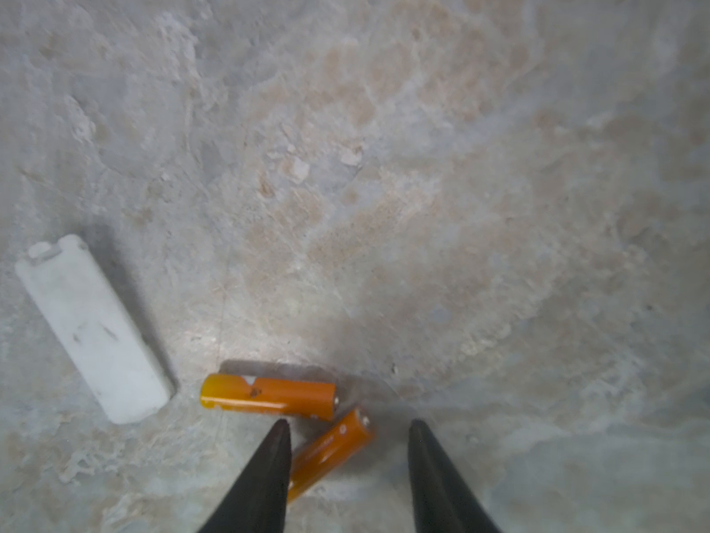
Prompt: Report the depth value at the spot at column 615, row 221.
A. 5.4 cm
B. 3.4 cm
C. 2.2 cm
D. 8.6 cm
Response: D

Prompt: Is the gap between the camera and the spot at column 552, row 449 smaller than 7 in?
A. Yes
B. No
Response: A

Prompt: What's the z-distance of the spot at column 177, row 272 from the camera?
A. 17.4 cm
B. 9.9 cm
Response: B

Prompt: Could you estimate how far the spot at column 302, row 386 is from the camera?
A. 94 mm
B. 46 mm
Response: A

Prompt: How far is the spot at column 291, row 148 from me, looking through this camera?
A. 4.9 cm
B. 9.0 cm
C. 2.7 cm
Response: B

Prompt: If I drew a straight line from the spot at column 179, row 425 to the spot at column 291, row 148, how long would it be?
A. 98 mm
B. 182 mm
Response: A

